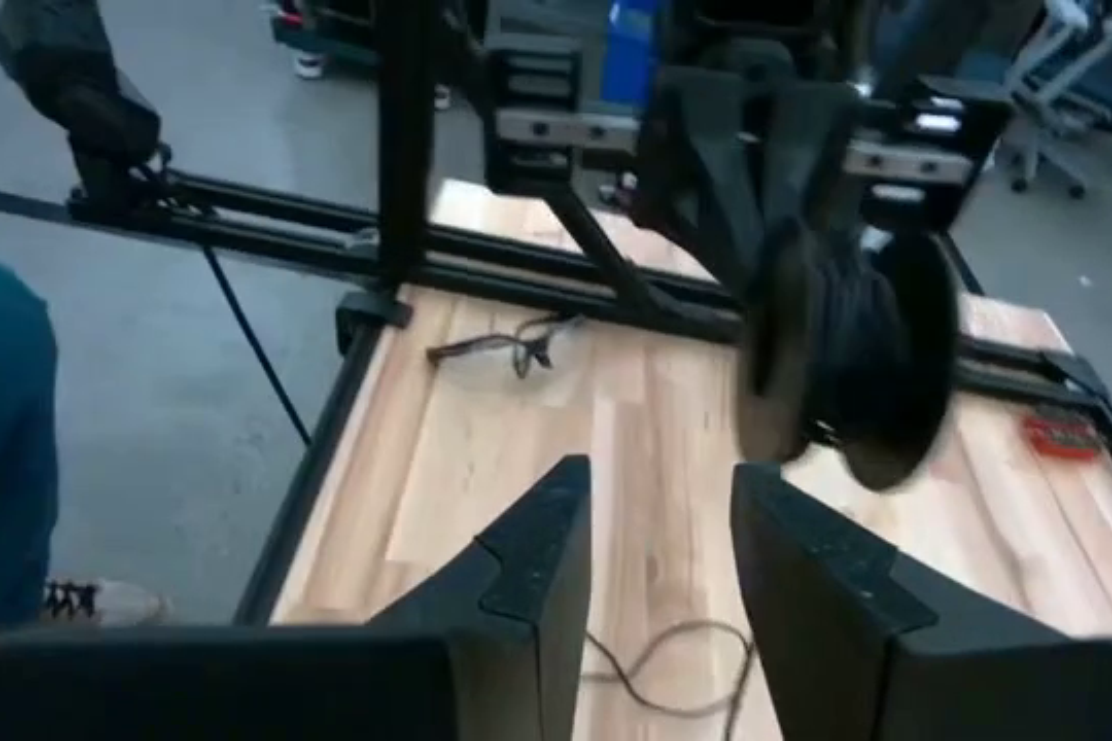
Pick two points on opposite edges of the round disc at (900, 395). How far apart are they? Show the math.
Actual size ≈ 6.0 cm
Edges: (886, 489), (925, 234)
Size in the image = √((925 − 886)² + (489 − 234)²) = 258 px
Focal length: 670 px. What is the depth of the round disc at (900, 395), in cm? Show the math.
Depth = focal length × actual size ÷ size in the image = 670 × 6.0 ÷ 258 = 15.6 cm
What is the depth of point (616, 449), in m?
0.534
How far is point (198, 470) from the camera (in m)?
1.237
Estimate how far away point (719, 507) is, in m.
0.517
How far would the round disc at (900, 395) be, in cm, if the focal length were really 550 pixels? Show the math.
Depth = focal length × actual size ÷ size in the image = 550 × 6.0 ÷ 258 = 12.8 cm
